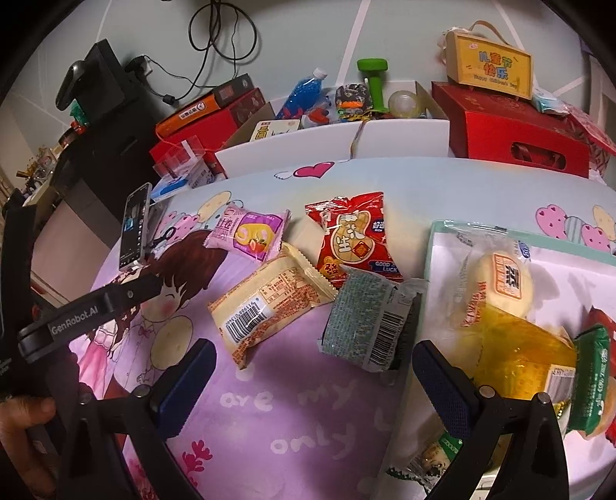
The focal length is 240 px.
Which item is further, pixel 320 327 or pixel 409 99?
pixel 409 99

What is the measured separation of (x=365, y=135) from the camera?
0.307 meters

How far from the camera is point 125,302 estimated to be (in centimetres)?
11.7

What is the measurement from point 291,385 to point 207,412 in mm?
82

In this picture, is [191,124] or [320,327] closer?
[320,327]

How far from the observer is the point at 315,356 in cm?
17.2

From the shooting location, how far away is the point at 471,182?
8.95 inches

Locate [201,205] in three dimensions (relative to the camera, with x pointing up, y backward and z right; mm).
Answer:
(108, -348, -182)

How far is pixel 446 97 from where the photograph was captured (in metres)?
0.319

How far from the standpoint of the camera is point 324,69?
44.7 cm

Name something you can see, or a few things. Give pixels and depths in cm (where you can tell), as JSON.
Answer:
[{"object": "round bun pack", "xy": [500, 284], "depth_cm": 11.4}, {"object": "pale green tray", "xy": [442, 234], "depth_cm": 16.8}, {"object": "grey-green pack", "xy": [366, 327], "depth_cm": 14.3}, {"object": "yellow gift bag", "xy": [492, 64]}, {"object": "beige wafer pack", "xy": [269, 305], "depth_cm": 16.6}, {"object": "green pack", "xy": [593, 380]}]

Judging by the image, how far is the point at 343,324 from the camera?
6.01 inches

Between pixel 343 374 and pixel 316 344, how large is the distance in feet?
0.106

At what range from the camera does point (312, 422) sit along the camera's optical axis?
143 mm

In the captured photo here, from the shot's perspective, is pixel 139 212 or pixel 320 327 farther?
pixel 139 212

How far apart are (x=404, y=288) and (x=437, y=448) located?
10.5 cm

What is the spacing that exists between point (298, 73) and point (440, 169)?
495mm

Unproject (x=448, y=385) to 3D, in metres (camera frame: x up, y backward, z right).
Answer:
(-0.042, -0.070, 0.051)
